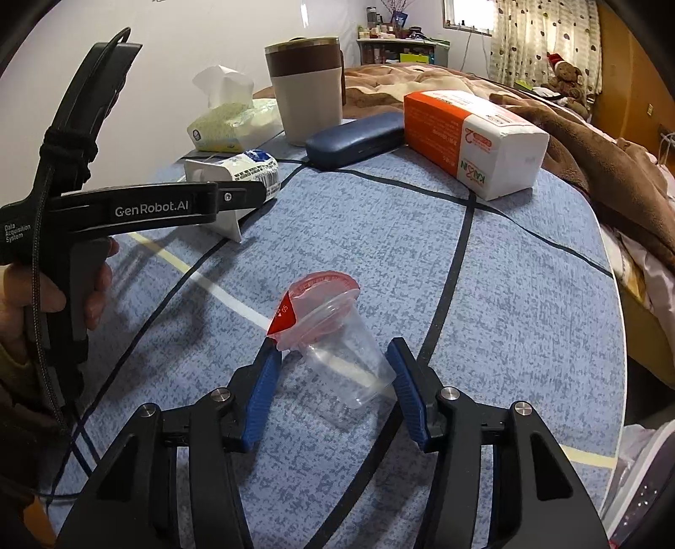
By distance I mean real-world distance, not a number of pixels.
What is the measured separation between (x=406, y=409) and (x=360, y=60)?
256.2 cm

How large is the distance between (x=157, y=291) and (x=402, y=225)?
18.6 centimetres

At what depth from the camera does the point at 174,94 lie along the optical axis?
830 mm

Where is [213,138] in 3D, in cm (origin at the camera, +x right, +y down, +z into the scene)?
(-16.1, -19.3, 29.2)

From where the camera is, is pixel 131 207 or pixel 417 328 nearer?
pixel 131 207

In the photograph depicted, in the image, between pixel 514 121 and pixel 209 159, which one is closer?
pixel 514 121

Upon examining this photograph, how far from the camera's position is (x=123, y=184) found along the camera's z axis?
33.68 inches

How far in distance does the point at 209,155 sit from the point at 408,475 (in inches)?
15.77

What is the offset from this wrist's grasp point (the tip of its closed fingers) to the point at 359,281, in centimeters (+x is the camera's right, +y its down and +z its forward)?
(1.5, -3.6, 2.0)

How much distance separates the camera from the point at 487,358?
0.110m

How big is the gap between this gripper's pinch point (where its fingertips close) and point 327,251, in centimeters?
6.7

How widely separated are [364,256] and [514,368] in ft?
0.362

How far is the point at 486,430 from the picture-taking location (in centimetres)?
6.0

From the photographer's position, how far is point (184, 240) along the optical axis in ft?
0.637

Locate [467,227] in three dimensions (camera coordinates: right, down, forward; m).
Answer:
(0.099, -0.038, 0.168)

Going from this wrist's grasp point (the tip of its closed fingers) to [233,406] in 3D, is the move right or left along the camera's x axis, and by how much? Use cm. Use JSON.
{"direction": "left", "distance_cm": 3.2}

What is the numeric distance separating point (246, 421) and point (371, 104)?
2.190ft

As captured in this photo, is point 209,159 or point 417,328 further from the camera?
point 209,159

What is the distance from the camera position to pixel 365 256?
6.33 inches

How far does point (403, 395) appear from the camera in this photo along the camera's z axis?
3.48 inches

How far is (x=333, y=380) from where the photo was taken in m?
0.112

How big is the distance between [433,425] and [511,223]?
173 millimetres

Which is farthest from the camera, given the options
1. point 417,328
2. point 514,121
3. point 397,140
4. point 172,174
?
point 172,174

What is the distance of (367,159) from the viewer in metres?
0.239

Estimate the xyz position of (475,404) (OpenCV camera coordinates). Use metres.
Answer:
(0.046, 0.039, 0.066)

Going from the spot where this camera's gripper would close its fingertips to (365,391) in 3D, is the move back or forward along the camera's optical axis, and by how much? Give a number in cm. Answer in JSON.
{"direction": "back", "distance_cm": 2.0}

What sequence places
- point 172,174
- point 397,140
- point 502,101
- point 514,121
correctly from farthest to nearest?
point 502,101
point 172,174
point 397,140
point 514,121
